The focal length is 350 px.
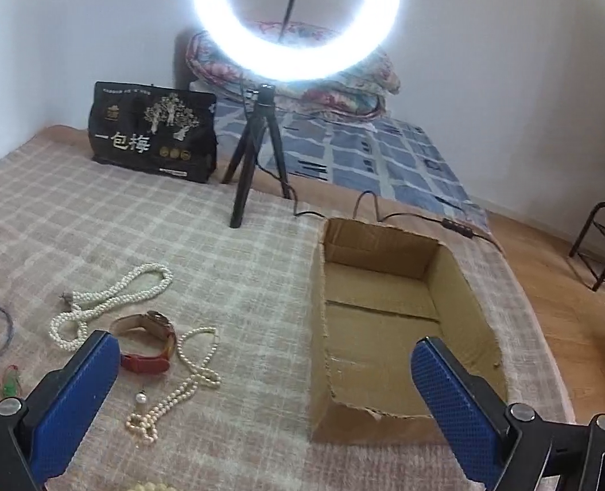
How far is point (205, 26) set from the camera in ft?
1.286

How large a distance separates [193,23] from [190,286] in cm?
118.9

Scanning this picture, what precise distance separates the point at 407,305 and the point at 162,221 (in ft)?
1.095

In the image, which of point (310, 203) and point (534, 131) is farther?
point (534, 131)

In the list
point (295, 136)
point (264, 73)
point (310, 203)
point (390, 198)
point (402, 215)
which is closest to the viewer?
point (264, 73)

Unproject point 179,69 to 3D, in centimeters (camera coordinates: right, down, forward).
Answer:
(-44.9, -66.3, 115.5)

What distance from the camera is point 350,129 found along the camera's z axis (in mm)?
1153

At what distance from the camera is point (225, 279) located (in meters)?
0.385

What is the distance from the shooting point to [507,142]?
1.560m

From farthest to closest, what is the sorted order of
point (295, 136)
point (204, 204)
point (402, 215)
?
1. point (295, 136)
2. point (402, 215)
3. point (204, 204)

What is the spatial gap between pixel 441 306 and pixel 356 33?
34.8 cm

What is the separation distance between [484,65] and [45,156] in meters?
1.761

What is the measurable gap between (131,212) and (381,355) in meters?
0.368

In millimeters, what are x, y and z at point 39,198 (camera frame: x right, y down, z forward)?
(-385, -66, 412)

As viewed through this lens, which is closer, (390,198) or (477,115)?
(390,198)

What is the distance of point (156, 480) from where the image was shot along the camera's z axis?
0.193m

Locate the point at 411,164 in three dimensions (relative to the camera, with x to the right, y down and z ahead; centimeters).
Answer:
(32.9, -23.5, 99.9)

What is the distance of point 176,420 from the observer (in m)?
0.237

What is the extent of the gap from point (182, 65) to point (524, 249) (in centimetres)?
172.4

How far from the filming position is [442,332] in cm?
38.5

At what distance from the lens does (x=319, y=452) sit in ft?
0.804

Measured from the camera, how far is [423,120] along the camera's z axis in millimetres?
1585

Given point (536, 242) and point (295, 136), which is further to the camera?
point (536, 242)
